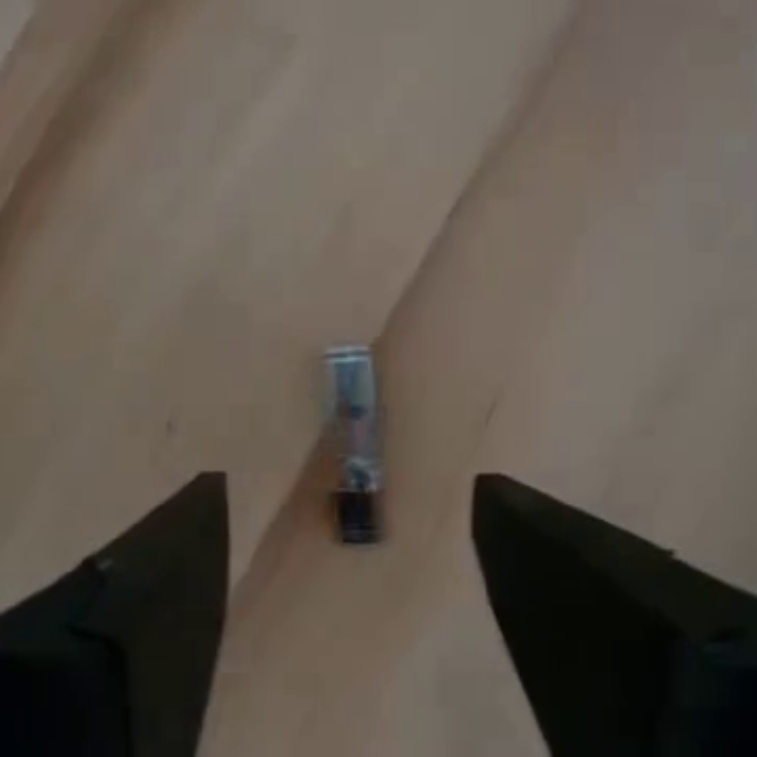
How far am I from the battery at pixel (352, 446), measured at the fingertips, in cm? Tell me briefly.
About 4.2 cm from the battery at pixel (352, 446).

